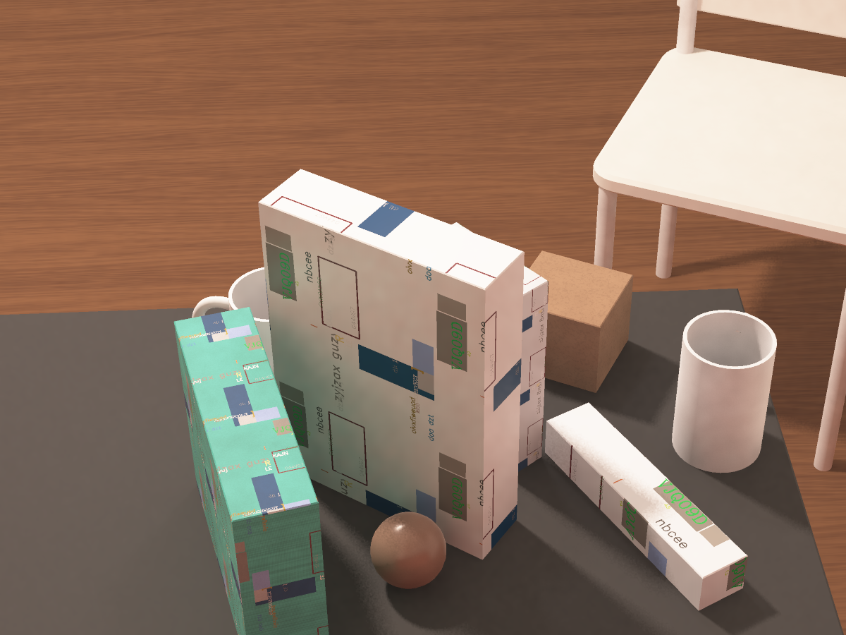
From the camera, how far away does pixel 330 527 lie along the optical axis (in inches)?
50.70

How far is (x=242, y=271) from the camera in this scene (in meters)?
3.012

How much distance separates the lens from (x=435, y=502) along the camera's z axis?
1.252 meters

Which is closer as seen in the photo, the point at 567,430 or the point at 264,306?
the point at 567,430

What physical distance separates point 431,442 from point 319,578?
0.152 meters

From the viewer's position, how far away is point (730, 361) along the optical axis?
52.91 inches

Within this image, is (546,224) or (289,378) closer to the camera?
(289,378)

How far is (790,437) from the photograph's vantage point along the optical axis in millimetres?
2646

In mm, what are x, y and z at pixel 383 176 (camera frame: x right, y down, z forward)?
(-77, -279, 3249)

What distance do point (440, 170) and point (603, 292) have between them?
6.195 ft

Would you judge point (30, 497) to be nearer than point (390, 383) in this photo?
No

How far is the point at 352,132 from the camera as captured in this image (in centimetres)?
337.4

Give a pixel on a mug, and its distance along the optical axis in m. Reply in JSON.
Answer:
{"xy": [722, 394], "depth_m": 1.277}

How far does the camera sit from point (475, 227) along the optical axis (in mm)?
3109

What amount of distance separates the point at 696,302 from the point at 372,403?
1.321ft

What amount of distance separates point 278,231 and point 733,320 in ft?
1.254

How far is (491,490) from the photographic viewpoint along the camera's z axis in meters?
1.225

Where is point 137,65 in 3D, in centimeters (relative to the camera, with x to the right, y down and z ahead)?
(-62.3, -55.1, 360.2)
